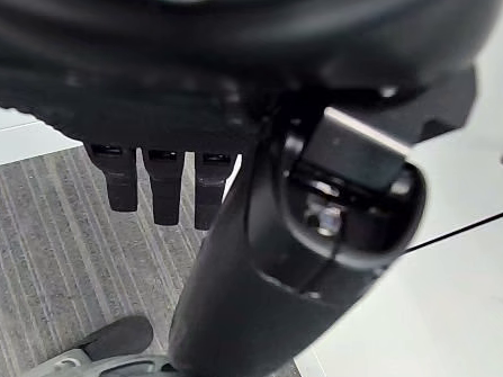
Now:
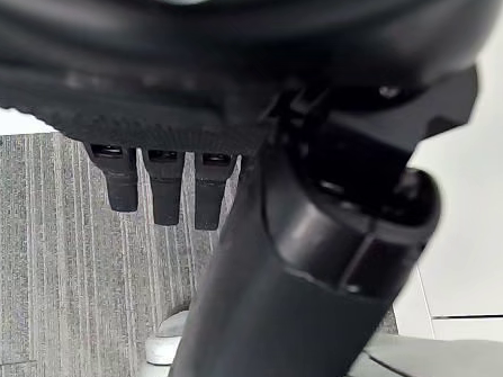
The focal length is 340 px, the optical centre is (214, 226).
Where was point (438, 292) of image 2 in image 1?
hidden
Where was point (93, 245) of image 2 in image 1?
out of view
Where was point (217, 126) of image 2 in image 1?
on the gripper
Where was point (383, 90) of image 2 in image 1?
on the gripper
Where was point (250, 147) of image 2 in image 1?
on the gripper
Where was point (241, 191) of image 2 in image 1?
on the gripper
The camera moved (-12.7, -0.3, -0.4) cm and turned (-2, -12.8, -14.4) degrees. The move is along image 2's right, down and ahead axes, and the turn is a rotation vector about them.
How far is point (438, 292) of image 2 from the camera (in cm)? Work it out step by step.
Match in image 1: hidden, so can't triangulate
Estimated depth ≈ 50.9 cm
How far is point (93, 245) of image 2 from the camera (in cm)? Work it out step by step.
Match in image 1: out of view, so can't triangulate
Estimated depth ≈ 62.4 cm
